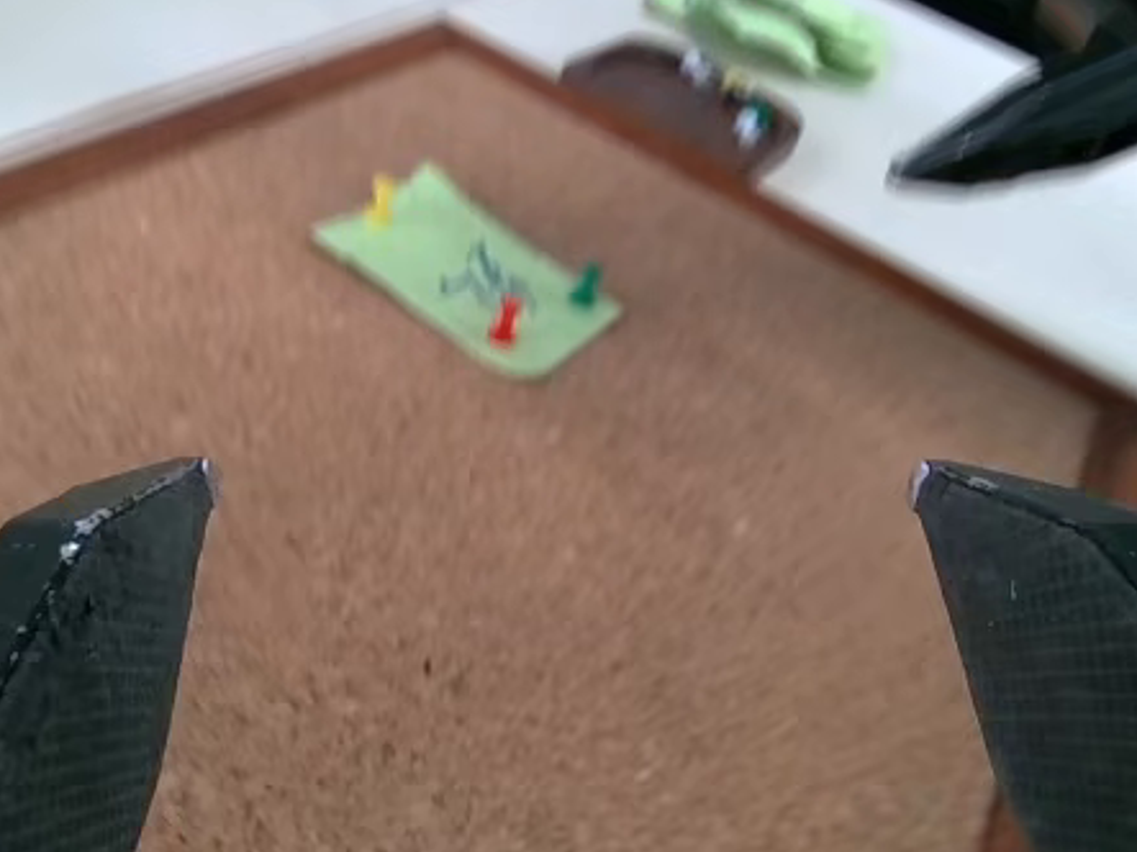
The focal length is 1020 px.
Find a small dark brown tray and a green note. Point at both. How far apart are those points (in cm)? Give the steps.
Small dark brown tray: at (632, 75), depth ≈ 42.2 cm
Green note: at (445, 255), depth ≈ 28.5 cm
Gap across the image ≈ 12.3 cm
Depth gap = 42.2 − 28.5 = 13.7 cm
Distance = √(gap across the image² + depth gap²) = √(12.3² + 13.7²) = 18.4 cm
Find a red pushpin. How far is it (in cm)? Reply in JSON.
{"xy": [501, 332], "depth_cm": 26.5}
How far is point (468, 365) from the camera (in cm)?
25.6
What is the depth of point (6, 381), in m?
0.213
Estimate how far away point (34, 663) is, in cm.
6.6
